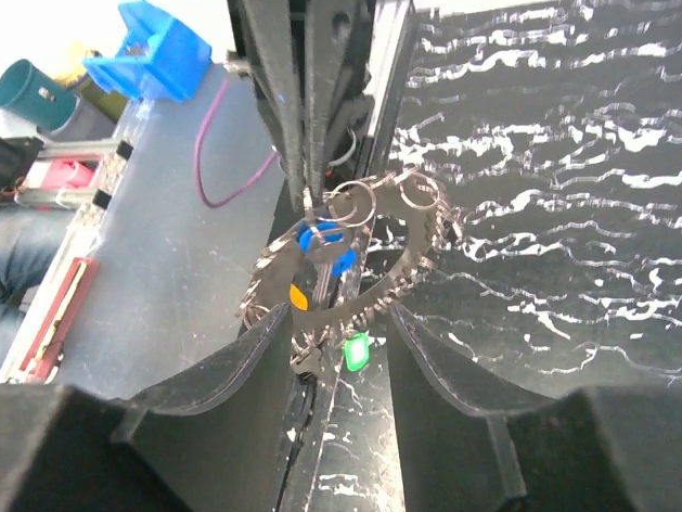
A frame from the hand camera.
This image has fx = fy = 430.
How far is the point at (491,253) from me, looking through this camera (inches)? Digits only.
Answer:
18.8
What is the distance between the camera and the point at (548,307) (inches)? Digits only.
Answer:
17.1
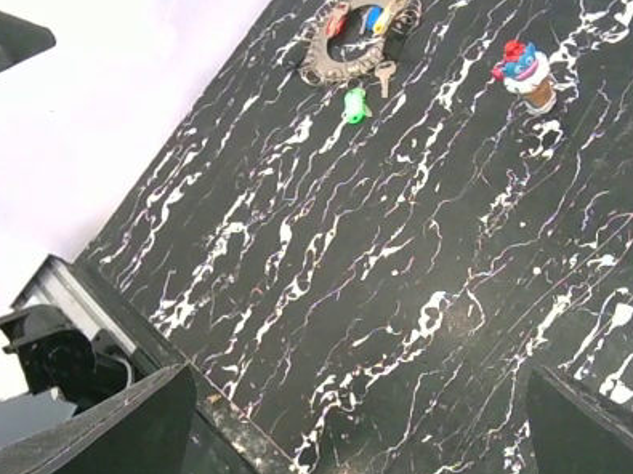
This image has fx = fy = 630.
How far is the point at (612,377) from me, looking through this camera (inches)? Digits only.
Answer:
17.2
What is the distance between the camera and the point at (568,369) (inches)? Digits only.
Answer:
18.0
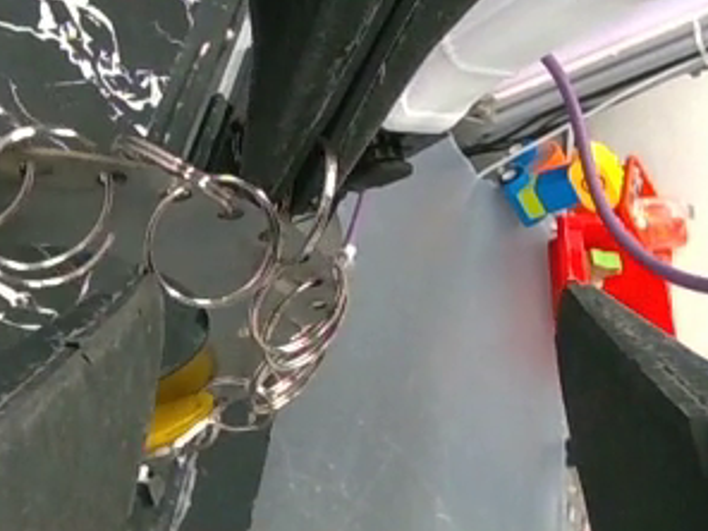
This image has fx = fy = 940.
How far is the point at (403,283) from me, looking through this camera (inches)? Digits only.
Answer:
30.0
What is the distance between the camera and the point at (295,173) (inches)? Digits only.
Answer:
6.4
